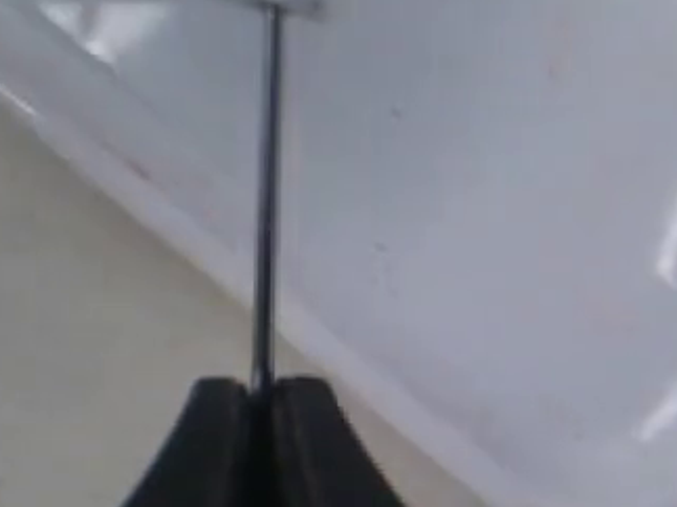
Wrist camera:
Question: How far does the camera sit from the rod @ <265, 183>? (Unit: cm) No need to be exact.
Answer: The camera is separated from the rod @ <265, 183> by 21 cm.

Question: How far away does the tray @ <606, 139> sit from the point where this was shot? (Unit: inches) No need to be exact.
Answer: The camera is separated from the tray @ <606, 139> by 8 in.

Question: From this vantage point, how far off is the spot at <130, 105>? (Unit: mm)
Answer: The z-distance from the camera to the spot at <130, 105> is 217 mm.

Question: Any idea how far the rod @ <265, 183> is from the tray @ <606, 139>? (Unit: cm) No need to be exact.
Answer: distance from the rod @ <265, 183> to the tray @ <606, 139> is roughly 7 cm

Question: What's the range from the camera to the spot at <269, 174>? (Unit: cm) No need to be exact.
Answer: In camera coordinates, the spot at <269, 174> has a depth of 21 cm.

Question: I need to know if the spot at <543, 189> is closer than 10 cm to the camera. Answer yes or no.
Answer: no

